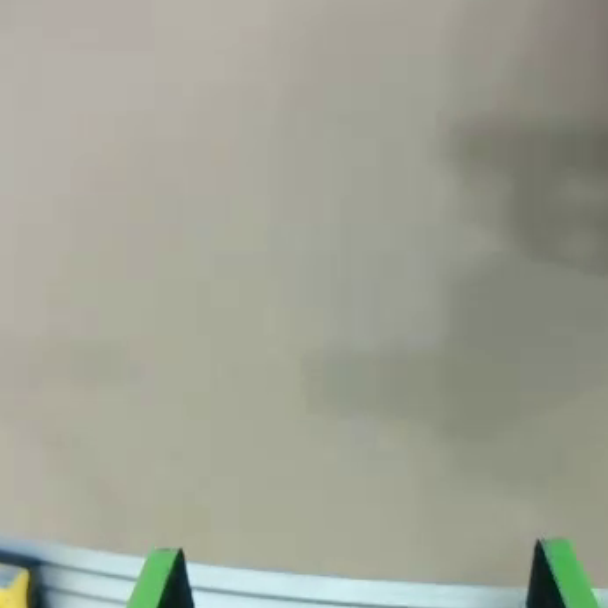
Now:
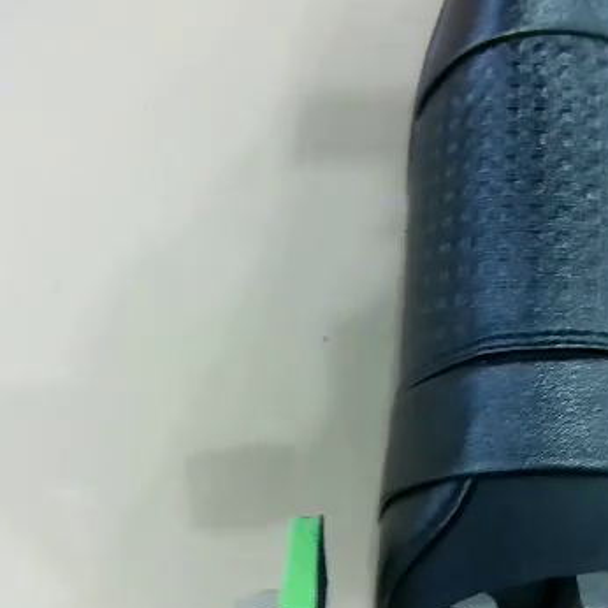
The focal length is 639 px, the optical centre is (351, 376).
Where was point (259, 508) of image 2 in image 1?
[560, 120]
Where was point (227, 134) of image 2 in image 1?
out of view
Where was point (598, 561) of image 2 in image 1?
out of view
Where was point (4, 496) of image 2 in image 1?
[365, 123]
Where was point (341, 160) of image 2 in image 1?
out of view
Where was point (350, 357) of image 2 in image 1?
out of view
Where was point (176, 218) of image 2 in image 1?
out of view
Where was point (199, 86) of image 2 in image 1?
out of view
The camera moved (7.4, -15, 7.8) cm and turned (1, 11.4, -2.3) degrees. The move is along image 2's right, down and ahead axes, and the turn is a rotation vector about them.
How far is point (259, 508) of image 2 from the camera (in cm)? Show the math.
In image 1: (560, 120)
Lens distortion: too large to triangulate
Estimated depth: about 20.0 cm
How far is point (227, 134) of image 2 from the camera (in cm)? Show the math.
In image 1: out of view, so can't triangulate
Estimated depth: about 16.6 cm
